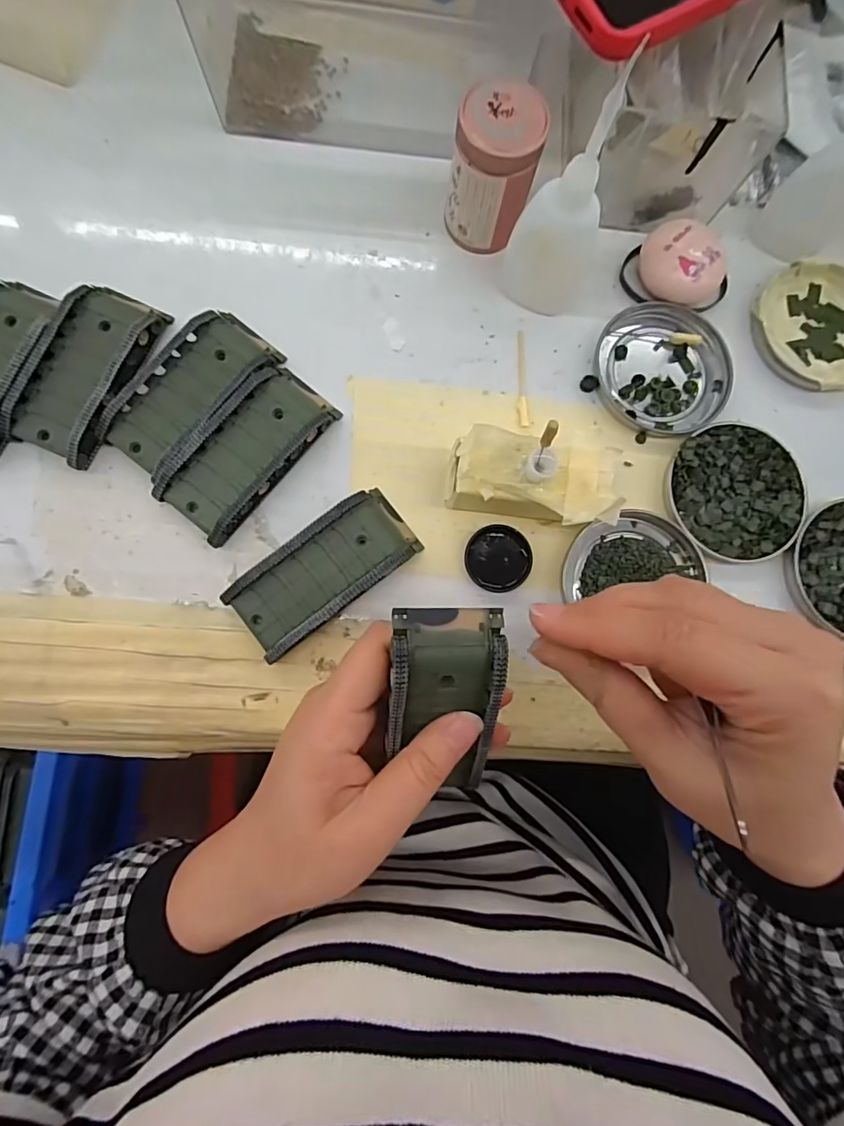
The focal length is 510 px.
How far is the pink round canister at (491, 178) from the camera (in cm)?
27.6
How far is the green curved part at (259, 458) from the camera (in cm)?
27.1
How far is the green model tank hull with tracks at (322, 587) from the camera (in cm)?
26.4
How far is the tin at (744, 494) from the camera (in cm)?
28.8
